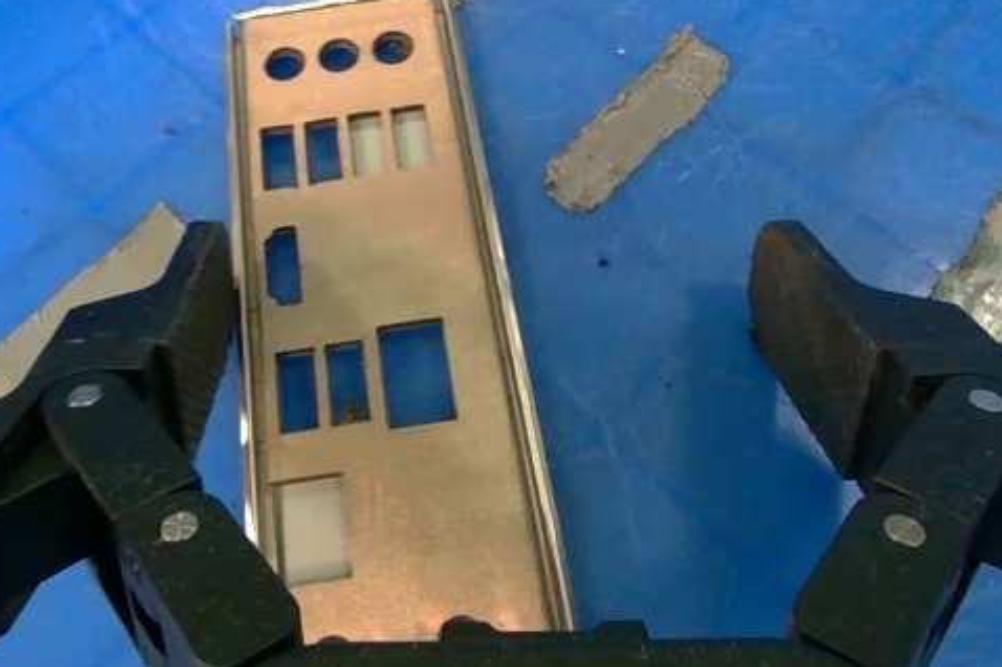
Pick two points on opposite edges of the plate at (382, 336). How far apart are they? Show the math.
Real size ≈ 4.7 cm
Edge pixels: (247, 345), (509, 303)
Size in pixels = √((509 − 247)² + (345 − 303)²) = 265 px
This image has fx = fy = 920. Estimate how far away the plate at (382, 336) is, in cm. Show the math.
Depth = focal length × real size ÷ size in pixels = 920 × 4.7 ÷ 265 = 16.3 cm
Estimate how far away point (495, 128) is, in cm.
18.3
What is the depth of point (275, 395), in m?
0.157
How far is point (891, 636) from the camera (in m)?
0.074
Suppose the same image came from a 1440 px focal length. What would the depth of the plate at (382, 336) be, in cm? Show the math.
Depth = focal length × real size ÷ size in pixels = 1440 × 4.7 ÷ 265 = 25.5 cm
